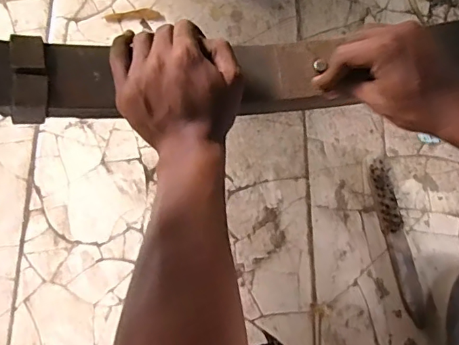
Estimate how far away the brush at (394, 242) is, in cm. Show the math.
Edges: (373, 160), (422, 328)
Physical size across the line of sight ~ 24.4 cm
Apparent size = sqrt((422 - 373)**2 + (328 - 160)**2) = 175 px
Focal length ~ 480 px
Depth = focal length * physical size / apparent size = 480 * 24.4 / 175 = 66.9 cm
